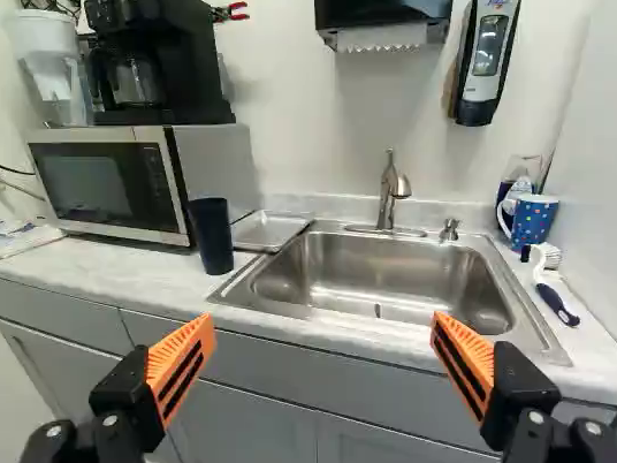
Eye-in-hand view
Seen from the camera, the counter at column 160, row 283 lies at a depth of 24.6 inches.
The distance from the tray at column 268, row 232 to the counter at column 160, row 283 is 13.6 inches.
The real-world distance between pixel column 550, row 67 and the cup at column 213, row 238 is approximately 37.2 inches.
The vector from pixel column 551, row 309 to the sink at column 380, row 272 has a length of 17.3 inches.
